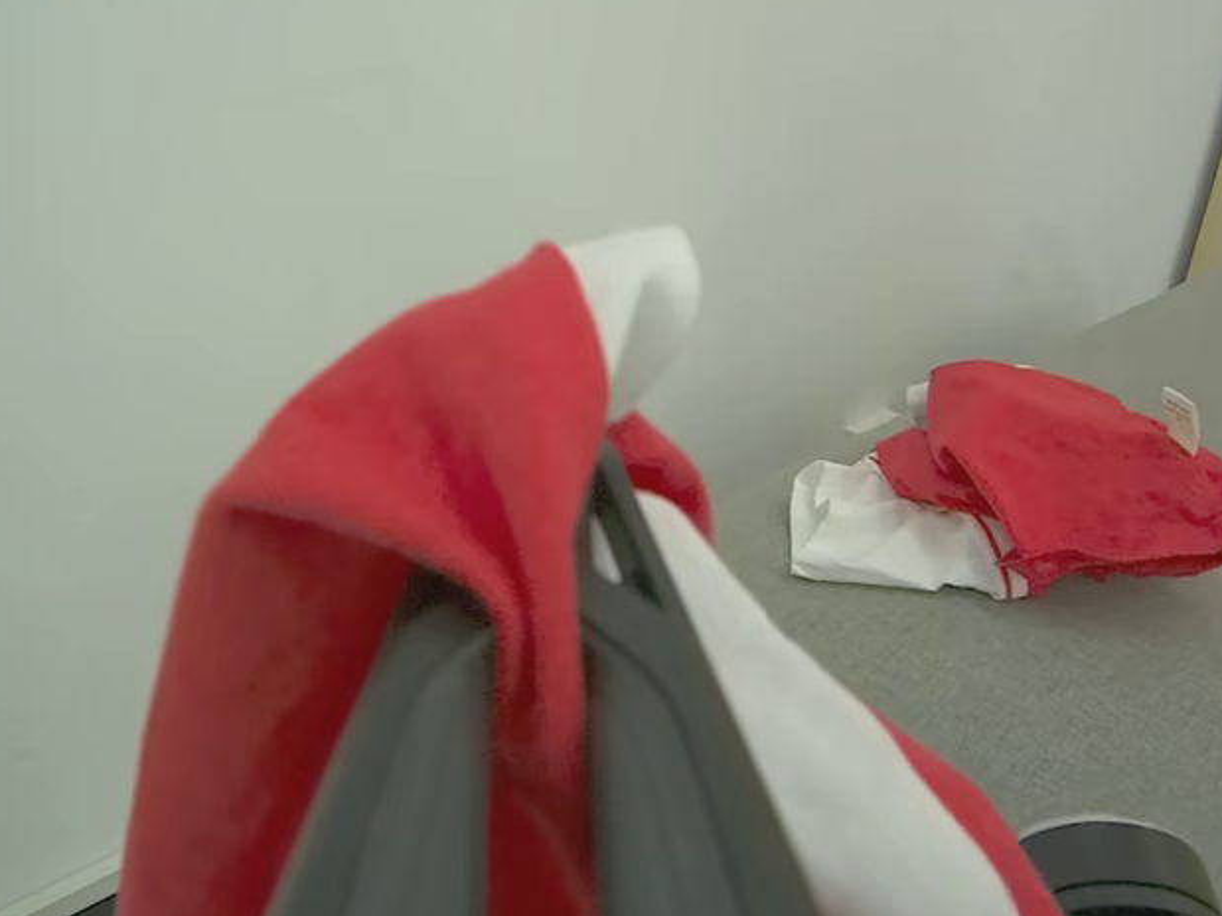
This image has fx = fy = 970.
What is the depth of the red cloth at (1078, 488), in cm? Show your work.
Actual size ≈ 18.2 cm
Edges: (930, 379), (1192, 573)
Size in pixels = √((1192 − 930)² + (573 − 379)²) = 326 px
Distance = focal length × actual size / size in pixels = 970 × 18.2 / 326 = 54.2 cm
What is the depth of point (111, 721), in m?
0.69
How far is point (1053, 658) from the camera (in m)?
0.51
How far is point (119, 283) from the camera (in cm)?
59.4
